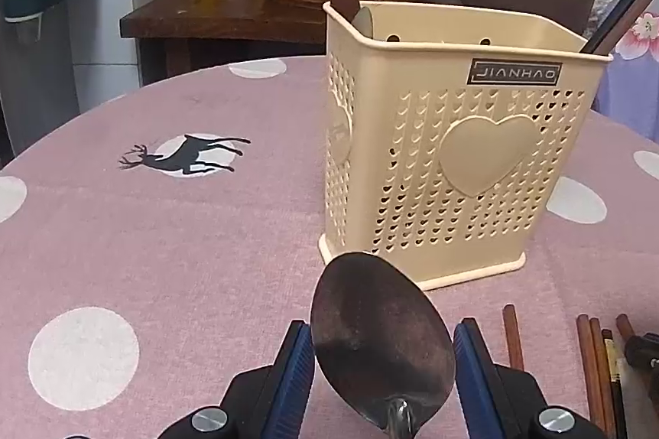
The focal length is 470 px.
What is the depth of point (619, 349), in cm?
25.4
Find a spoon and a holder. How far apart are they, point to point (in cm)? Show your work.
Spoon: pixel (381, 343), depth ≈ 12.0 cm
Holder: pixel (460, 151), depth ≈ 21.8 cm
Difference in the image plane ≈ 7.2 cm
Depth difference = 21.8 − 12.0 = 9.8 cm
Straight-line distance = √(difference in the image plane² + depth difference²) = √(7.2² + 9.8²) = 12.2 cm
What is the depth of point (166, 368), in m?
0.211
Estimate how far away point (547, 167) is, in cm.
25.1
